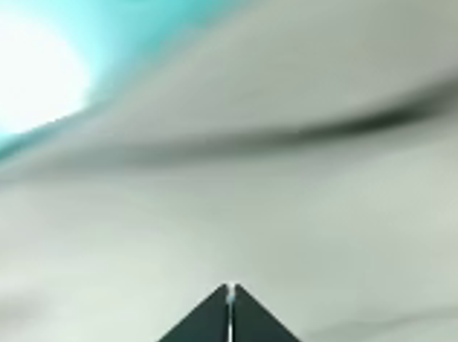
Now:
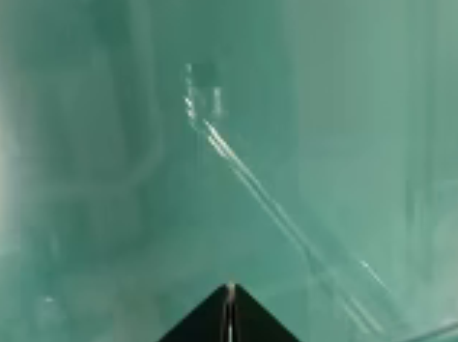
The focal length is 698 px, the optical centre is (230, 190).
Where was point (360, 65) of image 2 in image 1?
out of view
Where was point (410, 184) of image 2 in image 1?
out of view
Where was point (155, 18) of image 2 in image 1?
out of view
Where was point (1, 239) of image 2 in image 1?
out of view
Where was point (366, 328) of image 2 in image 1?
out of view
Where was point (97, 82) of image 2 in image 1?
out of view
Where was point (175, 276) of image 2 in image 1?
out of view
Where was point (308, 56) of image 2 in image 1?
out of view
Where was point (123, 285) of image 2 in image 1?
out of view
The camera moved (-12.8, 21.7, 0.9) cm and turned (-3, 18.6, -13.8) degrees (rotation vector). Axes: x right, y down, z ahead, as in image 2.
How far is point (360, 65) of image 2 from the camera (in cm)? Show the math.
Same point in image 1: out of view, so can't triangulate
Depth by eye ≈ 33.3 cm
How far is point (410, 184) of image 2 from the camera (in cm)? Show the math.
Same point in image 1: out of view, so can't triangulate
Depth by eye ≈ 36.9 cm
